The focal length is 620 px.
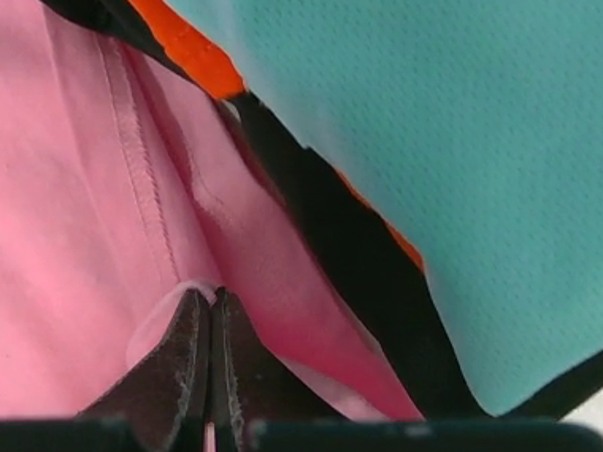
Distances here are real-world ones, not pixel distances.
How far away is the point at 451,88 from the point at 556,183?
19 mm

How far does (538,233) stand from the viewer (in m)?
0.092

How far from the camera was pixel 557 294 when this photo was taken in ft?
0.308

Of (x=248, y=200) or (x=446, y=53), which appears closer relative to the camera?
(x=446, y=53)

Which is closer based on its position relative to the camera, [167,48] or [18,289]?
[167,48]

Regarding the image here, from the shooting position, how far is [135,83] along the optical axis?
0.618ft

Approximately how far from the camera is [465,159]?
91 mm

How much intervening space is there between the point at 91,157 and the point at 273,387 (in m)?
0.131

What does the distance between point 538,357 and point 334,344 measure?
0.329ft

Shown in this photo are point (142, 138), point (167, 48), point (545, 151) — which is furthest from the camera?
point (142, 138)

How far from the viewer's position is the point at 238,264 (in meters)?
0.194

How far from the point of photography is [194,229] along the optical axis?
7.58 inches

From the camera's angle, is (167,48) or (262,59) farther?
(167,48)

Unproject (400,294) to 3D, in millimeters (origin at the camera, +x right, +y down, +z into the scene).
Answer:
(22, 16, 146)

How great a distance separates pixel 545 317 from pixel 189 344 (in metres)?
0.056

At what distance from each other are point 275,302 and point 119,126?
0.074 metres

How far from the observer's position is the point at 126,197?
7.66 inches

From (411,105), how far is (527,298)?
3.3cm

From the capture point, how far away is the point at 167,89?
188 millimetres

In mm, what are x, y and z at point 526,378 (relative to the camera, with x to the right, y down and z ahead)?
(34, 23, 99)

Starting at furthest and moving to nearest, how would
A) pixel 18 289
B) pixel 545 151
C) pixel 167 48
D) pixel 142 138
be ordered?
pixel 18 289 → pixel 142 138 → pixel 167 48 → pixel 545 151

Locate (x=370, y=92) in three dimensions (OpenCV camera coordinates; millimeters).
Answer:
(10, -19, 92)

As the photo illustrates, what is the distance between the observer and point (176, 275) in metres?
0.195
